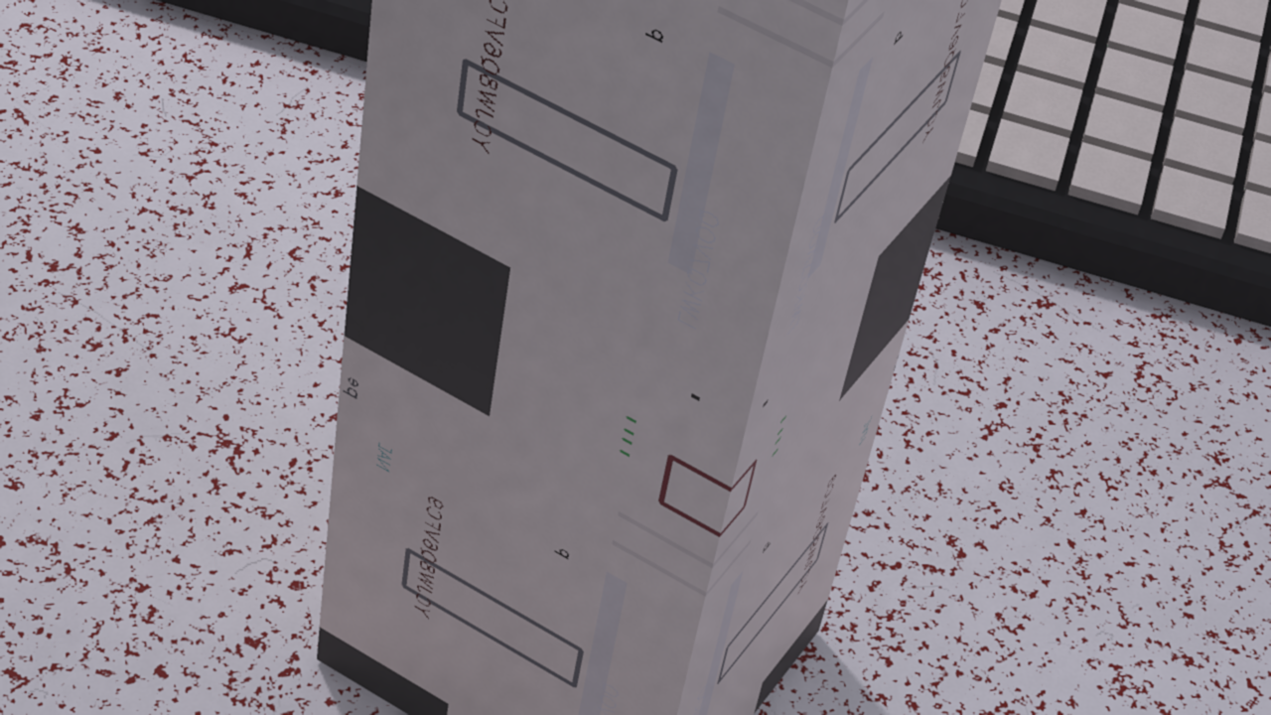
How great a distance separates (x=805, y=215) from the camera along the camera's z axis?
368 mm

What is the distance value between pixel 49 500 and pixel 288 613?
5.3cm

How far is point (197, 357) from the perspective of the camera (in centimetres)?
54.2

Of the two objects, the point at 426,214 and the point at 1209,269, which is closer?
the point at 426,214

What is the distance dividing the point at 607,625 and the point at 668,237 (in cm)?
8.5

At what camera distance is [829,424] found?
439 mm

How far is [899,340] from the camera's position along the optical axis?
45.4cm

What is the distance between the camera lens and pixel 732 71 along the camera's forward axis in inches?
13.99

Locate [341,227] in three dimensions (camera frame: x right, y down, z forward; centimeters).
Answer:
(-6.4, -2.8, 57.5)

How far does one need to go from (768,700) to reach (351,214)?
151 millimetres

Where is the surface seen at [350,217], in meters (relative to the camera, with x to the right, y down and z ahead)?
(-0.062, -0.030, 0.578)

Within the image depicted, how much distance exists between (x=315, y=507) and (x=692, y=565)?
12.3 centimetres

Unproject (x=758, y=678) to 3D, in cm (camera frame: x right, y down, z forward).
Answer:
(2.2, 5.8, 48.3)

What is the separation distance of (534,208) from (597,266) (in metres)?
0.013

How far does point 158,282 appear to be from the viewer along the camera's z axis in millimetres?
556

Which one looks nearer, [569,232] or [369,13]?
[569,232]

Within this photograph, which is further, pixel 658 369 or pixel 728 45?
pixel 658 369

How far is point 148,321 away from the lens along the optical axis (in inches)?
21.54

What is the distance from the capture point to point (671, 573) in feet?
1.381

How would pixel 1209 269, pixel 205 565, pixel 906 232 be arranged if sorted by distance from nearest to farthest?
pixel 906 232, pixel 205 565, pixel 1209 269

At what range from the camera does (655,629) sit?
43.1 cm

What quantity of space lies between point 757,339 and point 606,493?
1.95 inches

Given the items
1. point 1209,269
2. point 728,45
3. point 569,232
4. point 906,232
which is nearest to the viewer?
point 728,45
